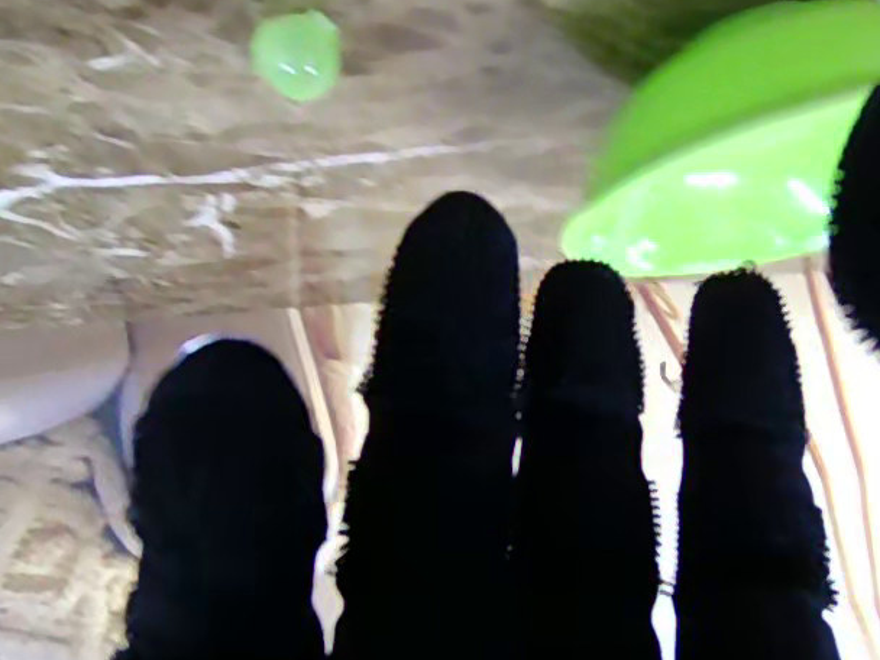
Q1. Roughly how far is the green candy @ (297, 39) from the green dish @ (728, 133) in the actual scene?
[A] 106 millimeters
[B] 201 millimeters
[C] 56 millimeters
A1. [A]

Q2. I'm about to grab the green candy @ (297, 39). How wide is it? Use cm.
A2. 2.1 centimeters

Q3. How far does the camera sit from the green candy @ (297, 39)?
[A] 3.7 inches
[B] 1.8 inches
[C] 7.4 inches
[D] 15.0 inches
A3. [C]

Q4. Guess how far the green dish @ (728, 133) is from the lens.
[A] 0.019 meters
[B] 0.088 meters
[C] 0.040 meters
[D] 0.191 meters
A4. [D]

